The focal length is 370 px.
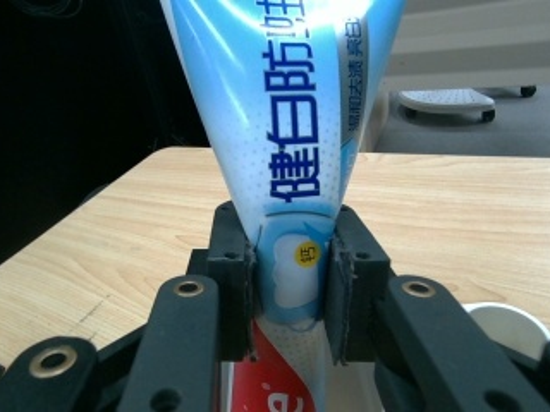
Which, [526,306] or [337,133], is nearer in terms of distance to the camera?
[337,133]

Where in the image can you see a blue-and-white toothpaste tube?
(289, 110)

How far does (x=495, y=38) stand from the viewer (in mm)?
1233

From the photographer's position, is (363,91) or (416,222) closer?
(363,91)

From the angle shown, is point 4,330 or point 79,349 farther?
point 4,330

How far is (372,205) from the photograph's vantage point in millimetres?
340

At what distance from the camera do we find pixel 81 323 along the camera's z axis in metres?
0.268

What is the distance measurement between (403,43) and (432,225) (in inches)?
48.51

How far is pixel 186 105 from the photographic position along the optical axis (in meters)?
1.523

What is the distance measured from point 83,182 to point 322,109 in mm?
1526

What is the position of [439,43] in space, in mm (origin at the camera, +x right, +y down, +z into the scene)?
(553, -550, 1299)

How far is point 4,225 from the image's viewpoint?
3.744 feet

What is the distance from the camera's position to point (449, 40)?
1282 millimetres

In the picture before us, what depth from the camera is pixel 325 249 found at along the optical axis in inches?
3.36

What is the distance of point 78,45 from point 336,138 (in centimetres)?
148.2

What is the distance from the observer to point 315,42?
0.076 m

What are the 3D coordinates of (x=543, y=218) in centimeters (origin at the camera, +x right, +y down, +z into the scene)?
(19.9, 1.0, 29.0)

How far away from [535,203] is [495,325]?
15.8cm
